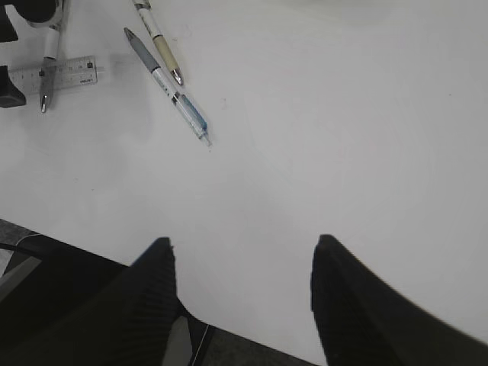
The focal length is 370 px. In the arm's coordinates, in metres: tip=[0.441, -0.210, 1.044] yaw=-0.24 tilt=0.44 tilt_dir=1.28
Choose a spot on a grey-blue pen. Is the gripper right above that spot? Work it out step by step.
Grey-blue pen: pixel (195, 121)
Where the gripper would land: (231, 197)
Gap right in the picture ≈ -0.036 m
Gap up in the picture ≈ 0.077 m
Picture right, in the arm's axes = (cos(yaw), sin(yaw)) = (cos(-0.24), sin(-0.24)) = (0.971, -0.238)
Picture up, in the arm's axes = (-sin(yaw), cos(yaw)) = (0.238, 0.971)
Move = gap right × picture right + gap up × picture up = -0.036 × (0.971, -0.238) + 0.077 × (0.238, 0.971) = (-0.017, 0.083) m
New position = tip + move = (0.441, -0.210) + (-0.017, 0.083) = (0.424, -0.127) m
Length of the move = √((-0.017)² + 0.083²) = 0.085 m
Lined up (within 0.02 m)? 0.085 ≥ 0.02, so no
